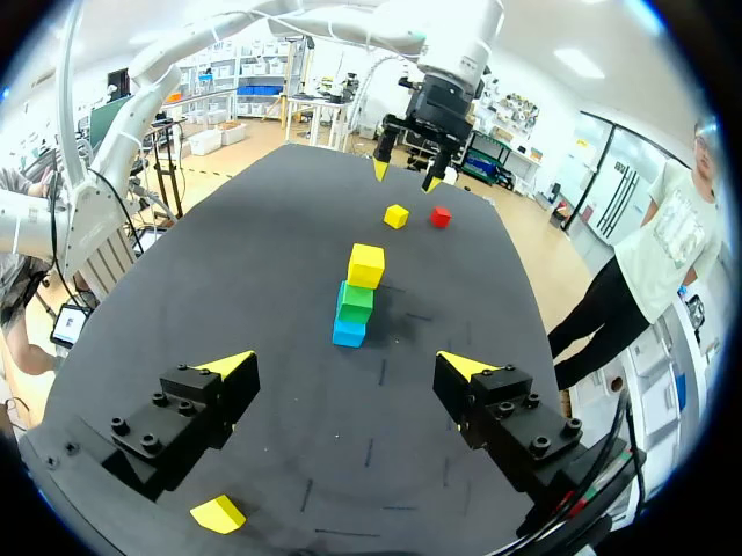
Question: Teleop here, how wide is the yellow cube seen at 366,260 so I can set the jaws? Report lengths in centimetres. No need to be exact.
Answer: 3

Question: For this image, determine the depth of the green cube seen at 354,300. Report lengths in centimetres. No need to be exact.
Answer: 23

Question: Compute the norm of the vector from the yellow cube seen at 366,260 to the blue cube seen at 349,335. Report lengths in centimetres. No need to be exact.
Answer: 8

